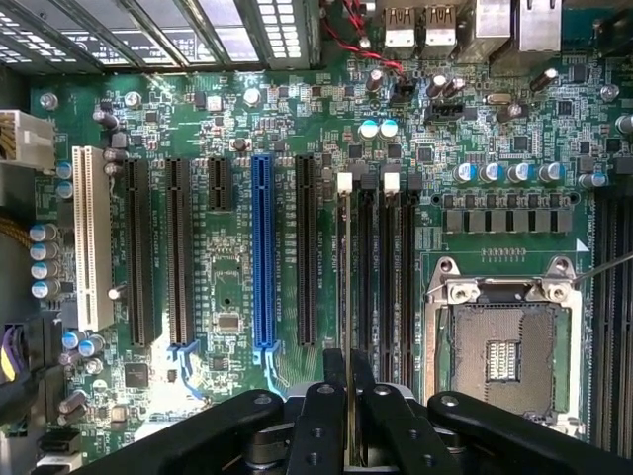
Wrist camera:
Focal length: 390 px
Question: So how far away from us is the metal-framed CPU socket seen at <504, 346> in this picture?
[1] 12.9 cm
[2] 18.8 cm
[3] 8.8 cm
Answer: [2] 18.8 cm

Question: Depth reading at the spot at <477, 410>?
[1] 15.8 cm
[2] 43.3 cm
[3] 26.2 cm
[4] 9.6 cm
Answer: [4] 9.6 cm

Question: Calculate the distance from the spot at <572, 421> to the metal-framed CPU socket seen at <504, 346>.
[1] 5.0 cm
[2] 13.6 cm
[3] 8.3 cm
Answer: [1] 5.0 cm

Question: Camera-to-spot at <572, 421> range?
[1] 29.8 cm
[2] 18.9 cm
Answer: [2] 18.9 cm

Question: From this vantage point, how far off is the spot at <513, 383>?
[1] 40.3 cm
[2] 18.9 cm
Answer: [2] 18.9 cm

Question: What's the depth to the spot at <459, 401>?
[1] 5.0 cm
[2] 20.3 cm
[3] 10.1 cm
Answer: [3] 10.1 cm

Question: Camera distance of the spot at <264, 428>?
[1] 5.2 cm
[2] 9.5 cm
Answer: [2] 9.5 cm

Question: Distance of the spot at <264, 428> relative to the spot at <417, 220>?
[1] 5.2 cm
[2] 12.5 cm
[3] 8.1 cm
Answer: [2] 12.5 cm

